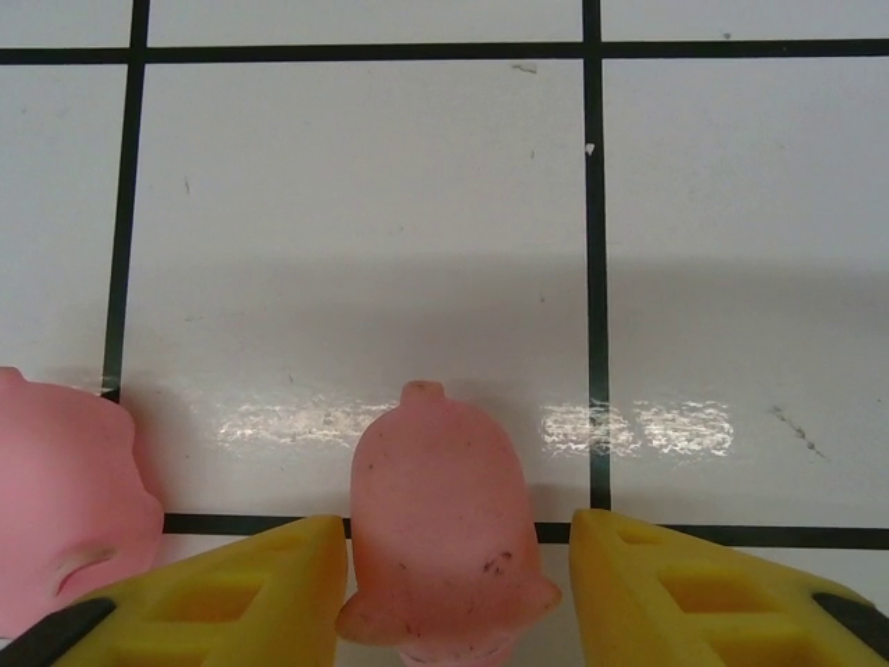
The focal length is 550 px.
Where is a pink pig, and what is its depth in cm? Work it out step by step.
Location: (452, 582)
Endpoints: (351, 518), (535, 534)
Size in the image = sqrt((535 - 351)**2 + (534 - 518)**2) = 185 px
Real size ~ 2.9 cm
Distance from the camera = focal length * real size / size in the image = 550 * 2.9 / 185 = 8.6 cm
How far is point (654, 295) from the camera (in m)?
0.111
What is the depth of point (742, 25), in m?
0.116
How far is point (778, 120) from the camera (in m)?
0.114
